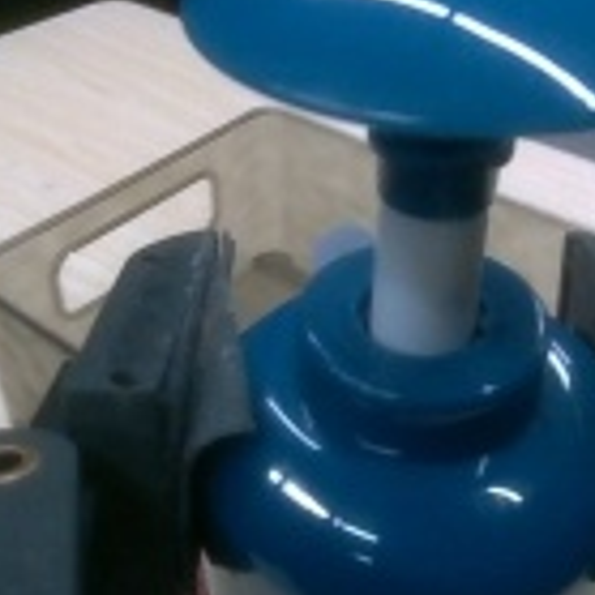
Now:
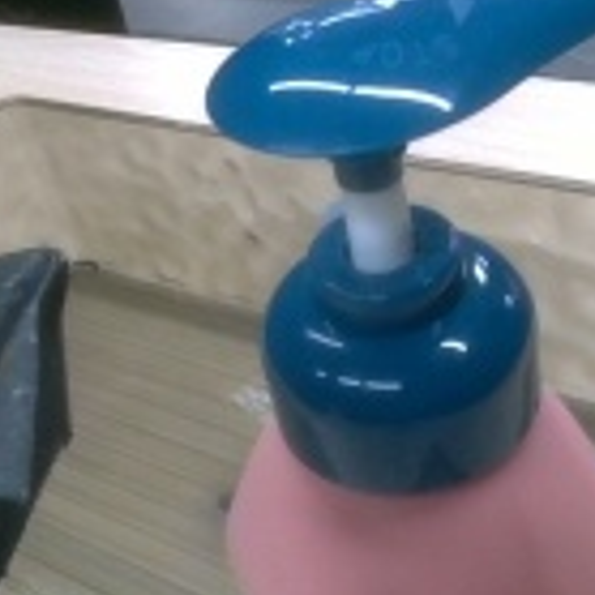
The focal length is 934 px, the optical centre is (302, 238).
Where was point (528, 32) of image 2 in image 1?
moved
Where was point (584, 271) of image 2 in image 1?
out of view
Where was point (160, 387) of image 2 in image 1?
hidden
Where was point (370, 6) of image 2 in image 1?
moved
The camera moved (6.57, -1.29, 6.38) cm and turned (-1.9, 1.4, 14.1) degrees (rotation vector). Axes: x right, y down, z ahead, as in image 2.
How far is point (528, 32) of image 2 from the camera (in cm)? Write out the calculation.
Same point in image 1: it moved, so can't triangulate
Depth by eye ≈ 10.0 cm
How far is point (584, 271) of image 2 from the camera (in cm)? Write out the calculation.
Same point in image 1: out of view, so can't triangulate
Depth by eye ≈ 25.1 cm
